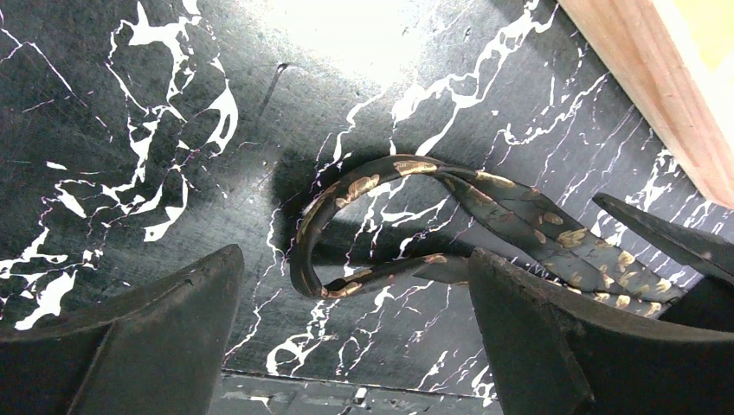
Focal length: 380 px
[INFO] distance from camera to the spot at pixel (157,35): 13.6 centimeters.
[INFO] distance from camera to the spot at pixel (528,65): 20.5 centimeters.
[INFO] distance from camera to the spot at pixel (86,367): 6.5 centimeters.
